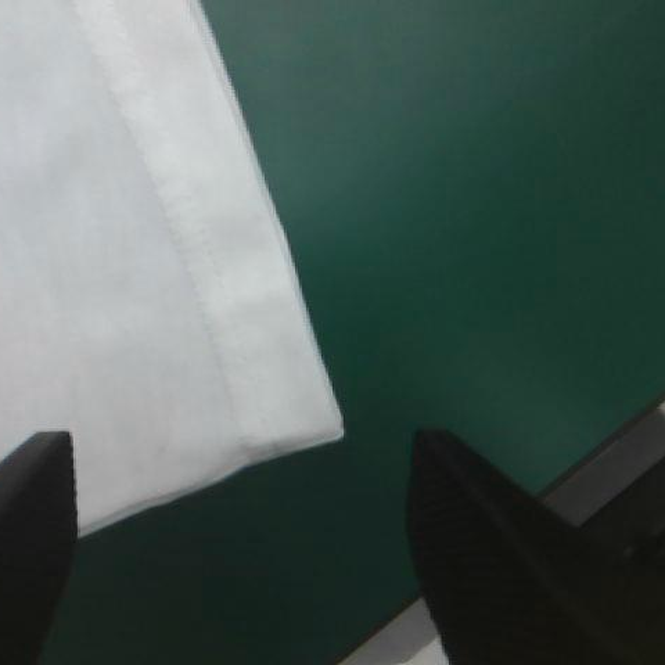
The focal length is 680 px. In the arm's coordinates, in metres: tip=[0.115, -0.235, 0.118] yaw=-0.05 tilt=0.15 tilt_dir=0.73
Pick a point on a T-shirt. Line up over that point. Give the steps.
T-shirt: pixel (11, 250)
Where the gripper would land: (225, 376)
Error right in the picture ≈ -0.047 m
Error up in the picture ≈ 0.034 m
Picture right, in the arm's axes = (cos(yaw), sin(yaw)) = (cos(-0.05), sin(-0.05)) = (0.999, -0.050)
Picture up, in the arm's axes = (-sin(yaw), cos(yaw)) = (0.050, 0.999)
Move = error right × picture right + error up × picture up = -0.047 × (0.999, -0.050) + 0.034 × (0.050, 0.999) = (-0.045, 0.036) m
Goal = tip + move = (0.115, -0.235) + (-0.045, 0.036) = (0.070, -0.199) m
Length of the move = √((-0.045)² + 0.036²) = 0.058 m
Lined up before the move (within 0.02 m)? 0.058 ≥ 0.02, so no
